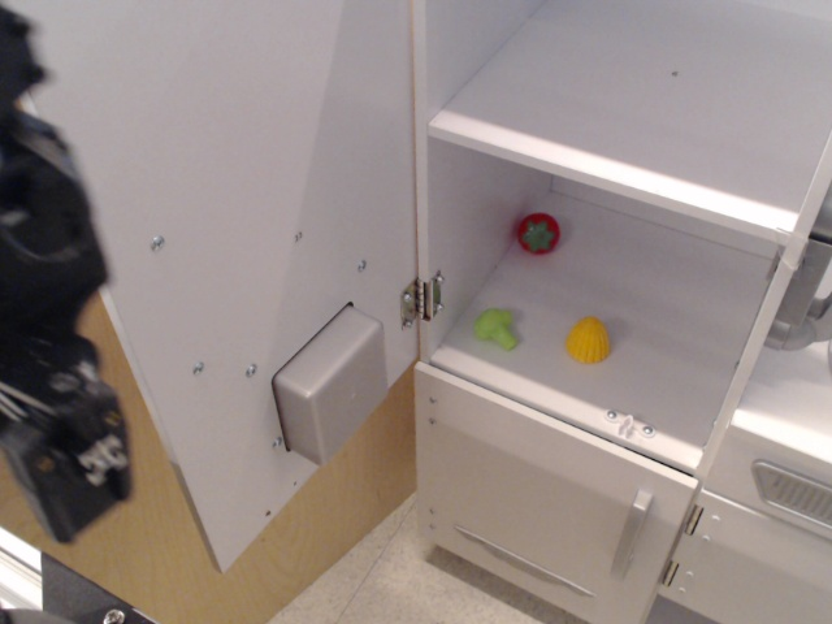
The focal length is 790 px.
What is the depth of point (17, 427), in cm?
19.9
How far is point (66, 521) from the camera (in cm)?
21.9
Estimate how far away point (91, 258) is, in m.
0.218
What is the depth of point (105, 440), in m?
0.201
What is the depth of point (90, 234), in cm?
21.5
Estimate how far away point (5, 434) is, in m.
0.197
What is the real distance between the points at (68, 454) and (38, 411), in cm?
1.3
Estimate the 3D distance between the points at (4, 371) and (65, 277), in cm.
3.2
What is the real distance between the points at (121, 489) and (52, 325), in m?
0.059
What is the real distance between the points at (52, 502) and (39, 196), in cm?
8.0
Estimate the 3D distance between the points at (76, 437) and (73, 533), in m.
0.045
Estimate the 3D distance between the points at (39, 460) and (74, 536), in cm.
3.9
